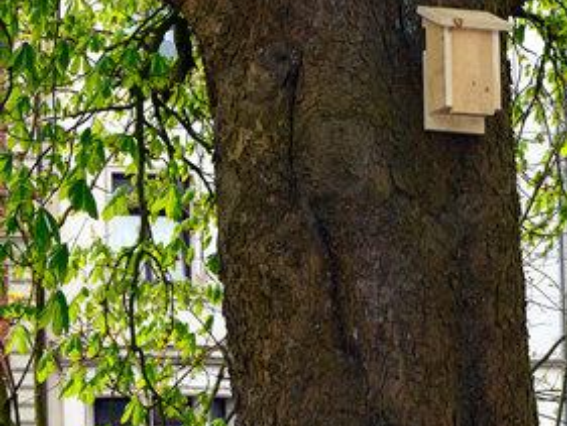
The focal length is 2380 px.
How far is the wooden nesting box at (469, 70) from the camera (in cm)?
611.3
